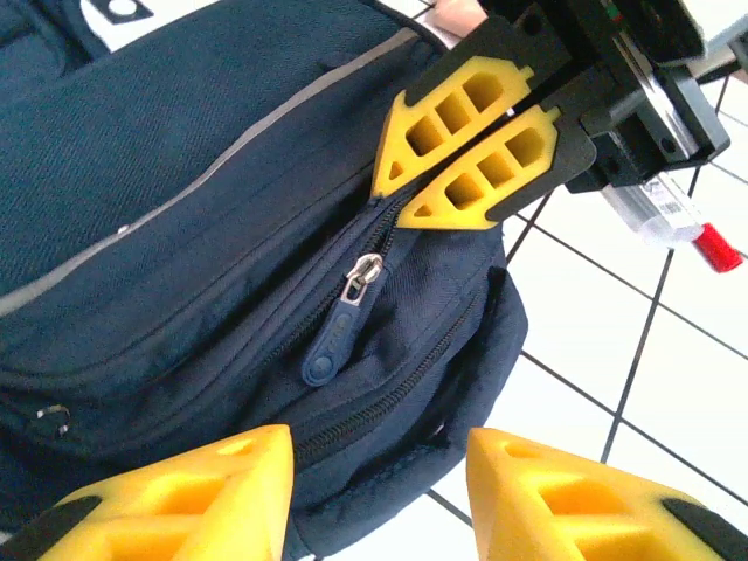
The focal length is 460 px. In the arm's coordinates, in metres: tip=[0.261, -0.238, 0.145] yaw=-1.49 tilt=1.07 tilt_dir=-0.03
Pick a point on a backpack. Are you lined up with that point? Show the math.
Backpack: at (208, 283)
Spot straight below the gripper: (329, 510)
Gap right in the picture ~ -0.050 m
Gap up in the picture ~ 0.064 m
Picture right, in the arm's axes = (cos(yaw), sin(yaw)) = (cos(-1.49), sin(-1.49)) = (0.081, -0.997)
Picture up, in the arm's axes = (-sin(yaw), cos(yaw)) = (0.997, 0.081)
Move = gap right * picture right + gap up * picture up = -0.050 * (0.081, -0.997) + 0.064 * (0.997, 0.081) = (0.060, 0.055) m
New position = tip + move = (0.261, -0.238) + (0.060, 0.055) = (0.321, -0.183) m
Length of the move = sqrt(0.060**2 + 0.055**2) = 0.081 m
Lined up (within 0.02 m)? 0.081 >= 0.02, so no
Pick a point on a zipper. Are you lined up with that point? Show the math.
Zipper: at (357, 426)
Spot straight below the gripper: (329, 510)
Gap right in the picture ~ 0.006 m
Gap up in the picture ~ 0.023 m
Picture right, in the arm's axes = (cos(yaw), sin(yaw)) = (cos(-1.49), sin(-1.49)) = (0.081, -0.997)
Picture up, in the arm's axes = (-sin(yaw), cos(yaw)) = (0.997, 0.081)
Move = gap right * picture right + gap up * picture up = 0.006 * (0.081, -0.997) + 0.023 * (0.997, 0.081) = (0.023, -0.004) m
New position = tip + move = (0.261, -0.238) + (0.023, -0.004) = (0.284, -0.242) m
Length of the move = sqrt(0.023**2 + (-0.004)**2) = 0.023 m
Lined up (within 0.02 m)? 0.023 >= 0.02, so no
